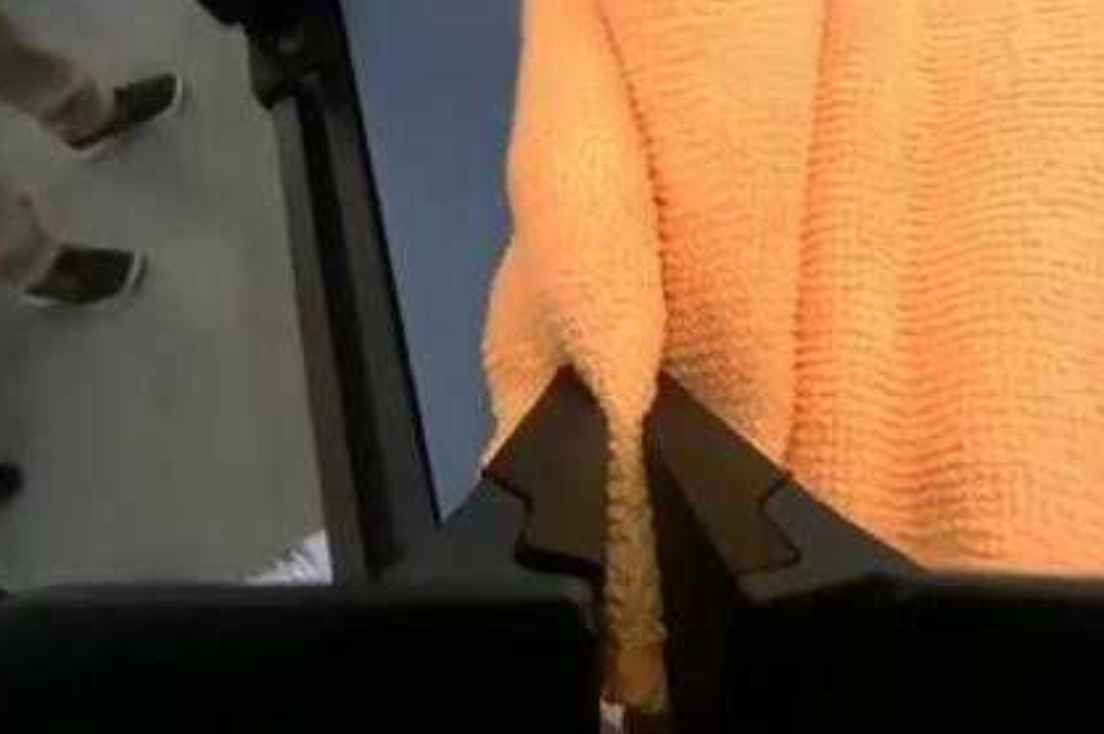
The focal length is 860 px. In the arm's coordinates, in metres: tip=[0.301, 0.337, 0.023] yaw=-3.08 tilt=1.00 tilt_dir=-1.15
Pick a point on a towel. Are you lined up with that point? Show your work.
Towel: at (938, 154)
Where the gripper would land if lowered vertically: (607, 408)
Gap right in the image ≈ 0.046 m
Gap up in the image ≈ 0.033 m
Image right, in the arm's axes = (cos(yaw), sin(yaw)) = (cos(-3.08), sin(-3.08)) = (-0.998, -0.062)
Image up, in the arm's axes = (-sin(yaw), cos(yaw)) = (0.062, -0.998)
Move = gap right · image right + gap up · image up = 0.046 · (-0.998, -0.062) + 0.033 · (0.062, -0.998) = (-0.044, -0.036) m
Target = tip + move = (0.301, 0.337) + (-0.044, -0.036) = (0.257, 0.301) m
Length of the move = √((-0.044)² + (-0.036)²) = 0.057 m
Lined up (within 0.02 m)? 0.057 ≥ 0.02, so no
